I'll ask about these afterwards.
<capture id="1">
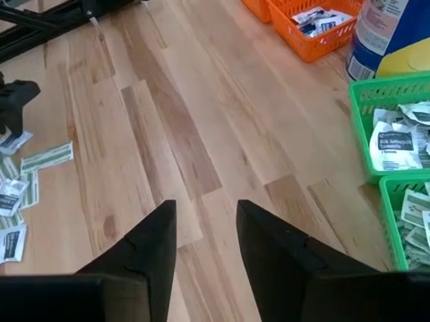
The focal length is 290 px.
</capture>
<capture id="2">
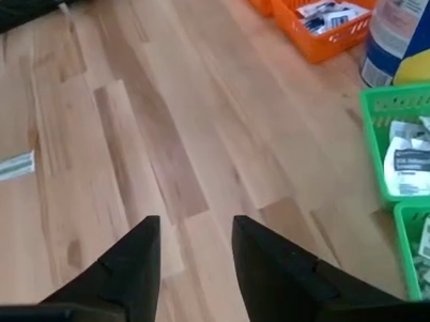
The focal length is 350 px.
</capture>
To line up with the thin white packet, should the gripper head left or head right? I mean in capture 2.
Right.
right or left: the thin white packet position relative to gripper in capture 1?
Left.
